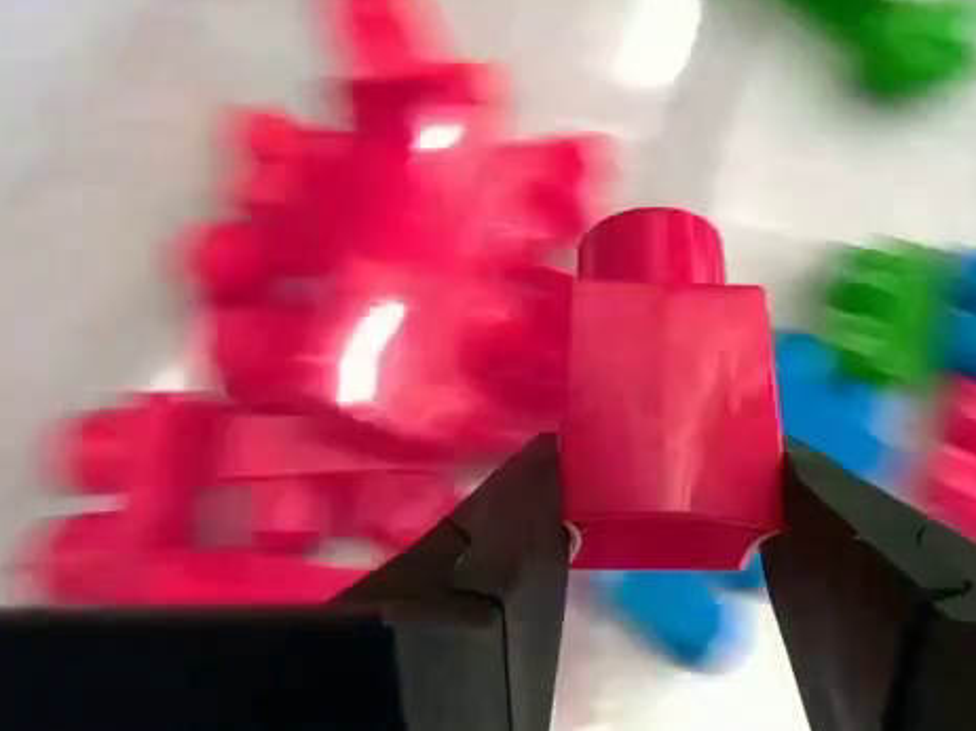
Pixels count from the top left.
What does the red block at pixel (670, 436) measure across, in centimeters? 2.9 centimeters
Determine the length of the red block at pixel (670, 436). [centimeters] 5.7 centimeters
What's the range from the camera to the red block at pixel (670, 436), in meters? 0.092 meters
